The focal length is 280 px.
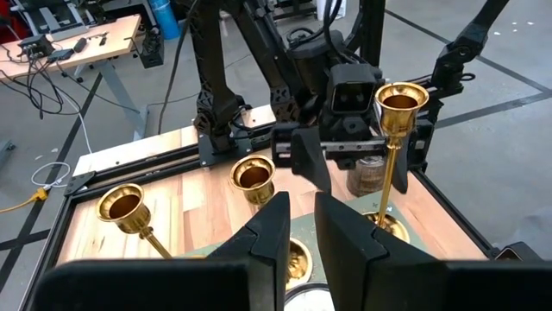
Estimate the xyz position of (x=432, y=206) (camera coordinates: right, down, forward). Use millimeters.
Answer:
(284, 90, 510)

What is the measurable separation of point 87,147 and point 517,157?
313.7 centimetres

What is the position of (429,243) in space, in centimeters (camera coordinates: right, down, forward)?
(25.3, 14.2, 46.3)

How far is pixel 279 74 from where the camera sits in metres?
0.415

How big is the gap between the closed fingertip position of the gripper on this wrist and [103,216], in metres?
0.149

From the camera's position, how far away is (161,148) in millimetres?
746

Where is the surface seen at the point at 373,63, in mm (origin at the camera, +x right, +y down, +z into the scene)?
(214, -212, 624)

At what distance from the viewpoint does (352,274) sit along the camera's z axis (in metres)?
0.068

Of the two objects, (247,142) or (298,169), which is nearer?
(298,169)

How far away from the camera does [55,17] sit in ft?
9.523

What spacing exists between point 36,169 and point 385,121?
285.3 cm

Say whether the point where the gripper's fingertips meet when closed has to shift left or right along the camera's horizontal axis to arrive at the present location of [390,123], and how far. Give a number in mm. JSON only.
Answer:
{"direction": "right", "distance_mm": 67}

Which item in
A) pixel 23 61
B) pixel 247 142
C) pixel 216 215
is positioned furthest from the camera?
pixel 23 61

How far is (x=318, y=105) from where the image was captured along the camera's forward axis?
395 mm

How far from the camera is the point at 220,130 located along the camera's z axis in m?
0.635

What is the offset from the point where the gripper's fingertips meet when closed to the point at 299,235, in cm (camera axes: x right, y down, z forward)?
(1.6, 7.4, 22.7)

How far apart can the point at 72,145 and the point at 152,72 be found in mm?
1241

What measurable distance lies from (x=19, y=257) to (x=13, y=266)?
0.171 ft

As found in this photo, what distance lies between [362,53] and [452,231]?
398 mm

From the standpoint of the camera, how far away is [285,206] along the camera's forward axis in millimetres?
89

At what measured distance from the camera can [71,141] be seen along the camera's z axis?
95.86 inches

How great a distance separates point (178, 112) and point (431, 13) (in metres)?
3.128

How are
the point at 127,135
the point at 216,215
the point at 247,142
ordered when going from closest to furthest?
the point at 216,215, the point at 247,142, the point at 127,135

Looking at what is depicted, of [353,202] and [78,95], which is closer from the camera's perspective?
[353,202]

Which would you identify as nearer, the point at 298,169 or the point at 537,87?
the point at 298,169

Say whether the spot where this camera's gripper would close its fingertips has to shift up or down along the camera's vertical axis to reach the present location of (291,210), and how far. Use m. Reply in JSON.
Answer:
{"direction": "down", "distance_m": 0.084}

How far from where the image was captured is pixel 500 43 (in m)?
2.709
